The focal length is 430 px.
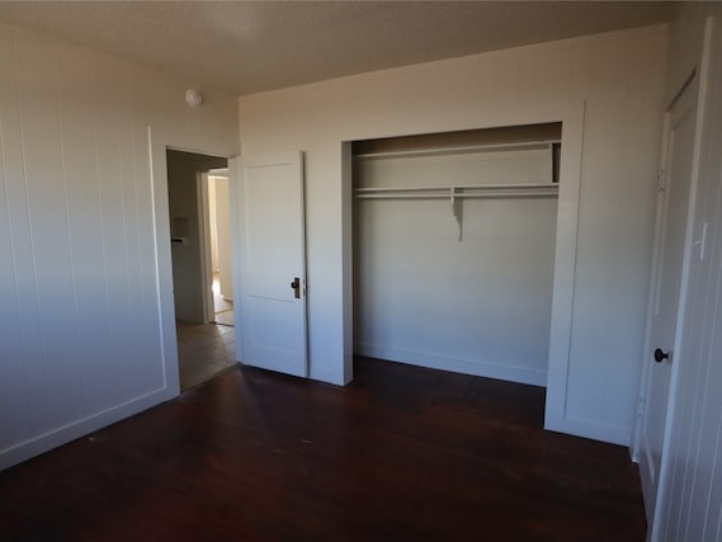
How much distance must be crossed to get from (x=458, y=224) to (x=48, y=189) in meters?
3.00

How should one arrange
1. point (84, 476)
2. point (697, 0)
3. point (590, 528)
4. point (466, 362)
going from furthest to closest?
point (466, 362) > point (84, 476) > point (590, 528) > point (697, 0)

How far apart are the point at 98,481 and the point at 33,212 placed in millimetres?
1590

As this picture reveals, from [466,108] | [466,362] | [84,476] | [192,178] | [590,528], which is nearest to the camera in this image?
[590,528]

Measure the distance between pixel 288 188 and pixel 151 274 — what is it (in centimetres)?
126

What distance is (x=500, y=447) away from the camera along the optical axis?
2746mm

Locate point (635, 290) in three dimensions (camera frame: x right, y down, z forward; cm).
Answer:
(167, 12, 259)

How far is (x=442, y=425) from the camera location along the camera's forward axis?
3.04 metres

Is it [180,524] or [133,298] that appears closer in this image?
[180,524]

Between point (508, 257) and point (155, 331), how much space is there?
2915 mm

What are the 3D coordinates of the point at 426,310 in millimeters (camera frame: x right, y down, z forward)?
(633, 377, 4105)

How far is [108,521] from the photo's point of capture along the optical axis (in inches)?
83.6

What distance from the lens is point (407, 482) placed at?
7.83 ft

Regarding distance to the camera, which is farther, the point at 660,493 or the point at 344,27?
the point at 344,27

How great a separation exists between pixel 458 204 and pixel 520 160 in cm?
62

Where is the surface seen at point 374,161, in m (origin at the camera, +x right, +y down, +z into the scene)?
(0.13, -1.05, 4.12)

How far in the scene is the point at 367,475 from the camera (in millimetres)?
2461

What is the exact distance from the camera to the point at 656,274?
238 centimetres

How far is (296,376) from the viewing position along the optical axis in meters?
3.93

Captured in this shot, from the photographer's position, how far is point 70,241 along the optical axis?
2.73 meters

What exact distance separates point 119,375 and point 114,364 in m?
0.09

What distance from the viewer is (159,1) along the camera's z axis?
2.18m
